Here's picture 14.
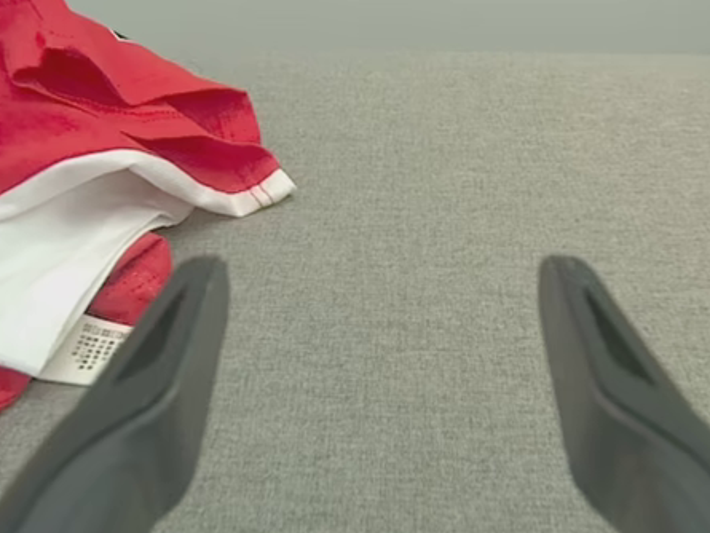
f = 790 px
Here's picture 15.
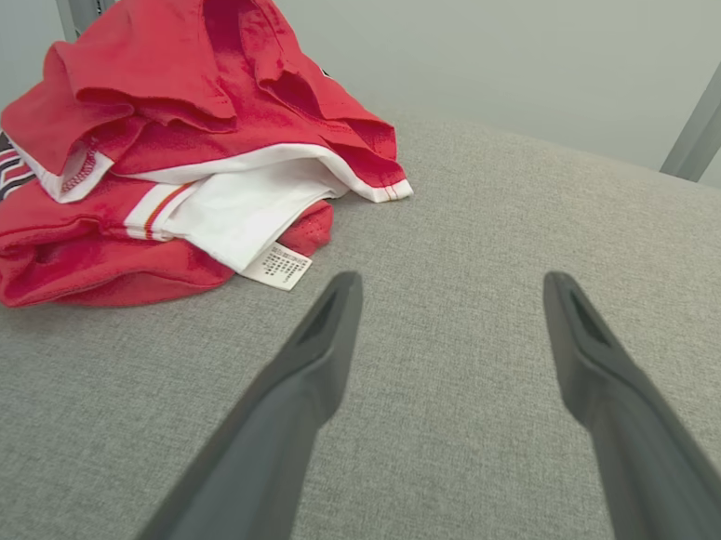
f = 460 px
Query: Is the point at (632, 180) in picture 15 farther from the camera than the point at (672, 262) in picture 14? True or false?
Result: True.
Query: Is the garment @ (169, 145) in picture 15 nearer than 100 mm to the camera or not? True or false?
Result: False.
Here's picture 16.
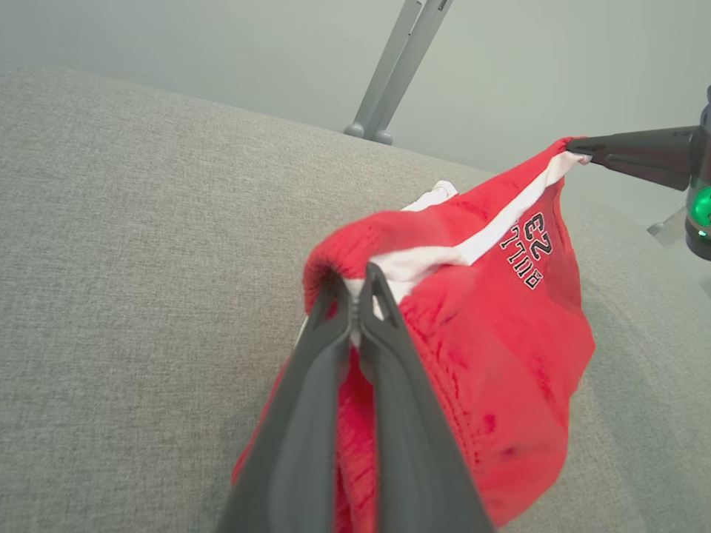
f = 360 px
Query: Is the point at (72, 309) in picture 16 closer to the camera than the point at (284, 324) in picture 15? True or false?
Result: True.
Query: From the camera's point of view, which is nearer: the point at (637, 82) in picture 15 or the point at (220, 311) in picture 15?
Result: The point at (220, 311) in picture 15.
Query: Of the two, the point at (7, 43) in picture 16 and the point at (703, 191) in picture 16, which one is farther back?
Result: The point at (7, 43) in picture 16.
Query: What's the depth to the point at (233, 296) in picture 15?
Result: 249 mm.
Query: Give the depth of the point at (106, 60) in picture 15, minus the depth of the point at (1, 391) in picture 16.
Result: 103 mm.
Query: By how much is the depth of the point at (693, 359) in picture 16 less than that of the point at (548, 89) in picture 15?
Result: 293 mm.
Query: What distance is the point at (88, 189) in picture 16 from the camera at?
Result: 209 mm.
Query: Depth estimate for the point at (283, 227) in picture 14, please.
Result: 323 mm.
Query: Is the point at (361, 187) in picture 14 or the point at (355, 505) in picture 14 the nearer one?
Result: The point at (355, 505) in picture 14.
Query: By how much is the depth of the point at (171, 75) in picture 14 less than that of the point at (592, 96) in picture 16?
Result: 417 mm.
